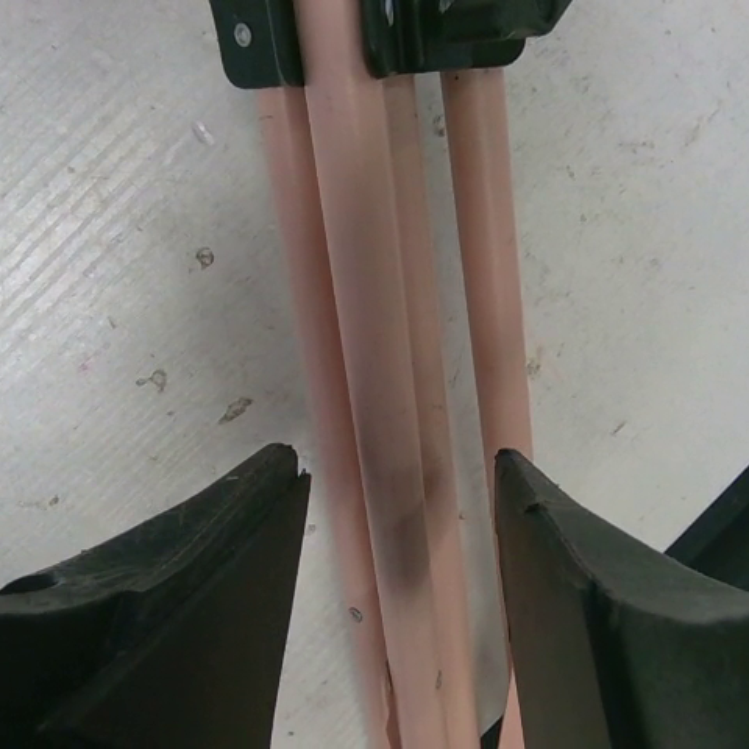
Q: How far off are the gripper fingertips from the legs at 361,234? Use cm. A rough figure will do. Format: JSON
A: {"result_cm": 5}
